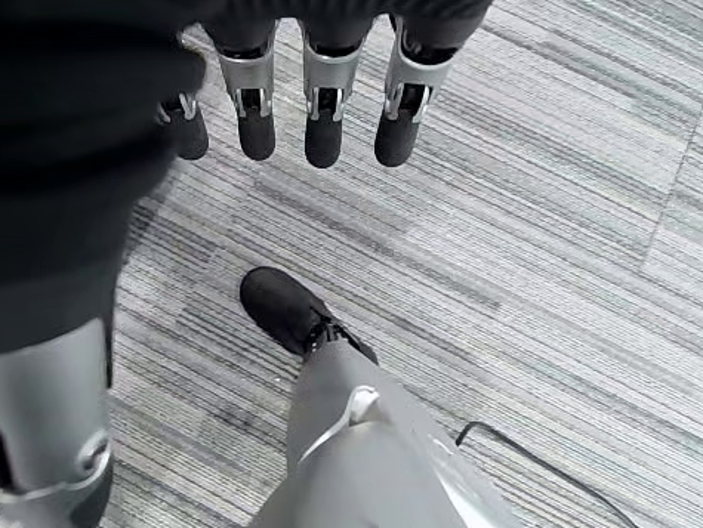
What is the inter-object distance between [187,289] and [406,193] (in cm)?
29.2

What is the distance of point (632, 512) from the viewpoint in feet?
1.860

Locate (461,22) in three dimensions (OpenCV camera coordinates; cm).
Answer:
(2.1, -4.8, 9.6)

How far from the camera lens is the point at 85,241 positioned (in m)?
0.058

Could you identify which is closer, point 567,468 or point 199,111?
point 199,111

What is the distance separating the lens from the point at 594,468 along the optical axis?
56.8cm

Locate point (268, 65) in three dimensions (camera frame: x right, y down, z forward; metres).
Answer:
(-0.026, -0.063, 0.147)

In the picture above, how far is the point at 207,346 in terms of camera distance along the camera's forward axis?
52.4cm

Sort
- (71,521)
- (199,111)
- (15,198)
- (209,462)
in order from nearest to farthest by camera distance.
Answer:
(15,198)
(71,521)
(199,111)
(209,462)

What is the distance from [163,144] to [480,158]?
59.0 centimetres

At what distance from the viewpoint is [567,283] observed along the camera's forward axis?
1.972 feet

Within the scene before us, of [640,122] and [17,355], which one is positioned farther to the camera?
[640,122]

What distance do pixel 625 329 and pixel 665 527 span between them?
0.221 m

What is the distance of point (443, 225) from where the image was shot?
592mm

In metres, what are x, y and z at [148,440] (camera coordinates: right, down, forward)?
(-0.226, 0.197, 0.497)

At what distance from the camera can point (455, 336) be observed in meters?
0.571

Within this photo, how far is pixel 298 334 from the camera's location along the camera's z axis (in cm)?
50.7

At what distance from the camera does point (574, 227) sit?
24.18 inches

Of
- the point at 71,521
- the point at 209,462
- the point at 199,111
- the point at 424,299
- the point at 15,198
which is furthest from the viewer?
the point at 424,299

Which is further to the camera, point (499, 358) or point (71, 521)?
point (499, 358)

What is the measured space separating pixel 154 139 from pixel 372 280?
509 millimetres

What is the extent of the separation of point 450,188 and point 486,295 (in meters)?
0.137

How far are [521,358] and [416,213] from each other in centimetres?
20.8
